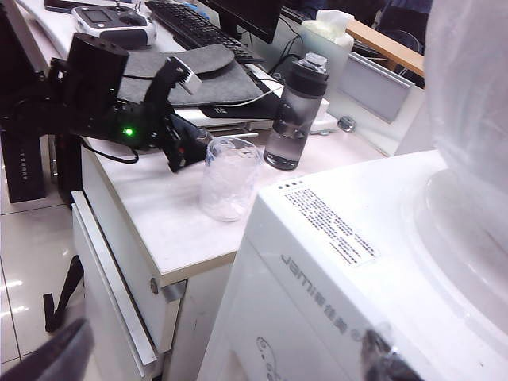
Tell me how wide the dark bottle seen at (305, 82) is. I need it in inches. 2.5
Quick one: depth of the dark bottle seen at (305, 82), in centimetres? 60.5
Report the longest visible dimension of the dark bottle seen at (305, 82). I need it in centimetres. 21.2
